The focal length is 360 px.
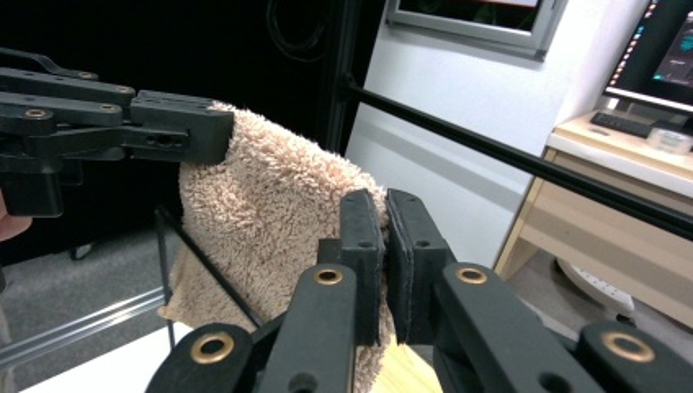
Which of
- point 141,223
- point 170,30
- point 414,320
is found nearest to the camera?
point 414,320

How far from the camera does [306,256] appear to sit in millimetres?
156

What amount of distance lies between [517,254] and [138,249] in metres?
1.53

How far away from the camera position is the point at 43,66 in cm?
15.7

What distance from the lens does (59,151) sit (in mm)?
121

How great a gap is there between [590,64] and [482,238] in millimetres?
658

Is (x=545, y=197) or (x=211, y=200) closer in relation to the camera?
(x=211, y=200)

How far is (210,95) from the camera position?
1.24m

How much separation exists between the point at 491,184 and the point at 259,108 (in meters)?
0.92

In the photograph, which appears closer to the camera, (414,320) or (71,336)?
(414,320)

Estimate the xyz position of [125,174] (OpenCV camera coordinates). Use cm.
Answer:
(-79.8, -8.4, 127.8)

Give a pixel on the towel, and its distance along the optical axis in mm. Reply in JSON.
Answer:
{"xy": [270, 221], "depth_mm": 161}

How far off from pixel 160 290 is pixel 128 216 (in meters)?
0.33

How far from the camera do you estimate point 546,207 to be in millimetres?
1181

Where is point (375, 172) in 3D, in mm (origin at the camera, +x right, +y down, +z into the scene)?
(141, -116, 1669)

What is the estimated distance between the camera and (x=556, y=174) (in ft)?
2.74

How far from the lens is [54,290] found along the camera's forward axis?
3.993 ft

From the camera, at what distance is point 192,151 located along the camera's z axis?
6.09 inches
